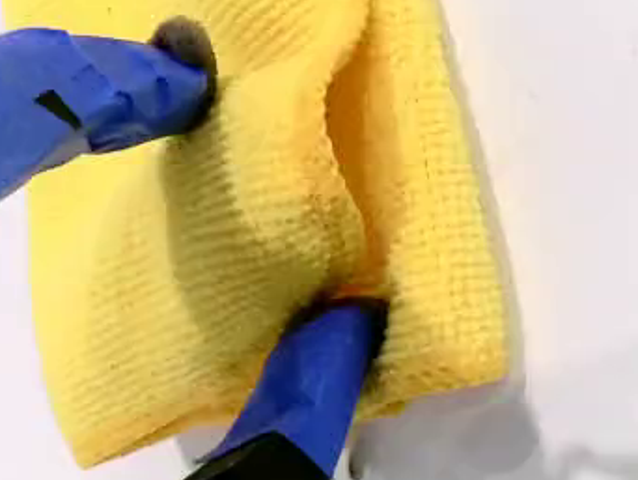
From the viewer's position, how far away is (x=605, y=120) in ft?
0.41

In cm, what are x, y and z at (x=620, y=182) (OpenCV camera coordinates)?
(4.6, -0.9, 12.5)

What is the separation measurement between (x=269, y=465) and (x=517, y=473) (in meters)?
0.06

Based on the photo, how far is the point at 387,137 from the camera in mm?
135

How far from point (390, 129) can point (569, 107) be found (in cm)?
2.9

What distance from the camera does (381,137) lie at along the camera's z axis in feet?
0.45

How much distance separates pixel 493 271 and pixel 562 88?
0.03 metres

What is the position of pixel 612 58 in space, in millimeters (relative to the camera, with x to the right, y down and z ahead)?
(45, -28, 124)

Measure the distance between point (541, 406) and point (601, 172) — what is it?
1.61 inches

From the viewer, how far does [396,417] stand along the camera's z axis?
158mm

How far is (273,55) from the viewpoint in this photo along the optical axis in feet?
0.45

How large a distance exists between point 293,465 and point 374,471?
0.215ft

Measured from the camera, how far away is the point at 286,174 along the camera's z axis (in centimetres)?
12.6

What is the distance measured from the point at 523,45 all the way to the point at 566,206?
2.7cm

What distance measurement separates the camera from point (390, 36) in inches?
5.49

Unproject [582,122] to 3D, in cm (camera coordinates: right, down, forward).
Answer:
(4.1, -1.8, 12.8)

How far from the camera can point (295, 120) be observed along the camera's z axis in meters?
0.13

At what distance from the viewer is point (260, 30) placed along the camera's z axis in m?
0.14
